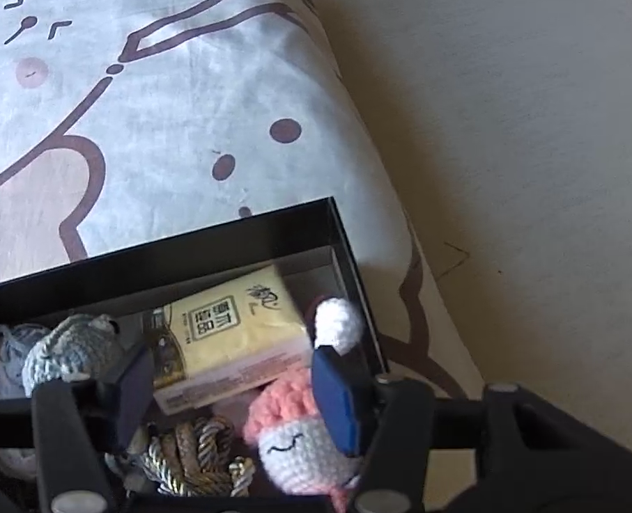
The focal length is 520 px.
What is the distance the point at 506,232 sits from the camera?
470mm

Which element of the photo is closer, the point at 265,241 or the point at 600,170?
the point at 265,241

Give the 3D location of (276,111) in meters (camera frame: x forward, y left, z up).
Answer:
(0.327, 0.024, 0.094)

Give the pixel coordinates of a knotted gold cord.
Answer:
[190,452]

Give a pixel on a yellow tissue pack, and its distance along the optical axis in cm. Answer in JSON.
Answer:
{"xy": [239, 330], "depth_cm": 22.3}

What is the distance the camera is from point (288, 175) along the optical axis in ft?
1.007

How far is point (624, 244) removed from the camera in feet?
1.489

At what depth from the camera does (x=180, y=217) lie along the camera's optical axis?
0.970 ft

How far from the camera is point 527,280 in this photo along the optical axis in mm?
449

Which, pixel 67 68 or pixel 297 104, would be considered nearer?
pixel 297 104

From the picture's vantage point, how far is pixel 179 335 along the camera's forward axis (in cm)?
22.8

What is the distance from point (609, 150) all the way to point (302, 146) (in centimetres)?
38.3

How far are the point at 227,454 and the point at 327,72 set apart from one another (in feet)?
0.881

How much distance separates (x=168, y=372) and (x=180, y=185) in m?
0.133

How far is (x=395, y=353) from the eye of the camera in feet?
0.868

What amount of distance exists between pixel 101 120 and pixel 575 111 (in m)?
0.492

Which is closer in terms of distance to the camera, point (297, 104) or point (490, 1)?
point (297, 104)

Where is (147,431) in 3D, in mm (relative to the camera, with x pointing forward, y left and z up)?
(215, 73, -79)

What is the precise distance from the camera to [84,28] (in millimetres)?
383

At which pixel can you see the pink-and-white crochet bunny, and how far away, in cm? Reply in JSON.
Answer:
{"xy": [295, 445], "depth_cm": 19.3}
